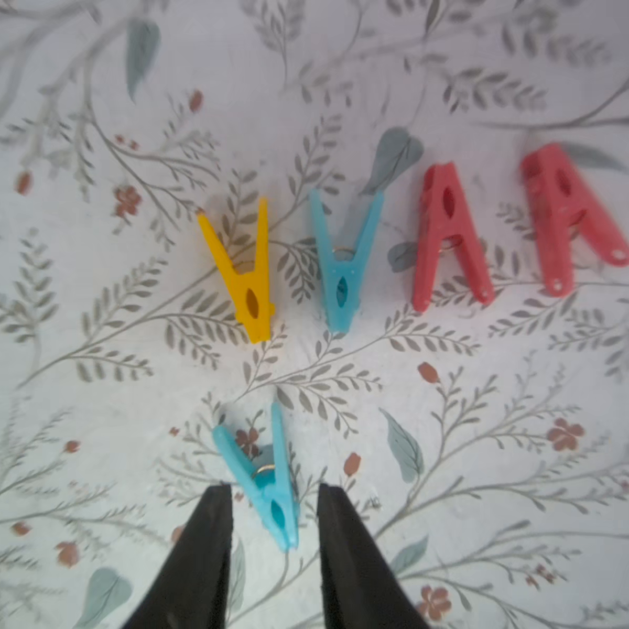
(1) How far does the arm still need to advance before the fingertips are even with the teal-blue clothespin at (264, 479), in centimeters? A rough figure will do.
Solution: Looks like 4 cm.
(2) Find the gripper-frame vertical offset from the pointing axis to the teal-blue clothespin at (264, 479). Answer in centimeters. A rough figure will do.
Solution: Move the gripper 4 cm down.
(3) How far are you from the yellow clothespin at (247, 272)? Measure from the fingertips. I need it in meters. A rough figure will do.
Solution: 0.09 m.
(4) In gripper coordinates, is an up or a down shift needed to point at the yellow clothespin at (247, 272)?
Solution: The gripper should go up.
